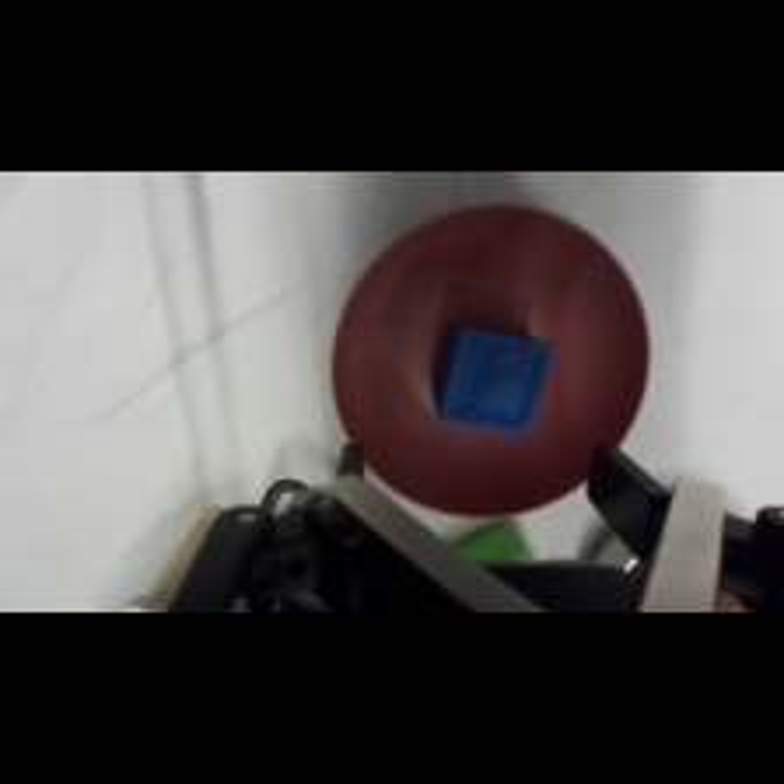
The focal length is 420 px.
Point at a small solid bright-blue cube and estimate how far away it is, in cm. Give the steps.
Pixel: (491, 379)
Edge pixels: (447, 372), (544, 390)
Size in pixels = sqrt((544 - 447)**2 + (390 - 372)**2) = 99 px
Physical size ~ 5.9 cm
Distance = focal length * physical size / size in pixels = 420 * 5.9 / 99 = 25.0 cm
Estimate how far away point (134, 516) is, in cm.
32.1
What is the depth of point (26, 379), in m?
0.297
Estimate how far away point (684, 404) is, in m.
0.300
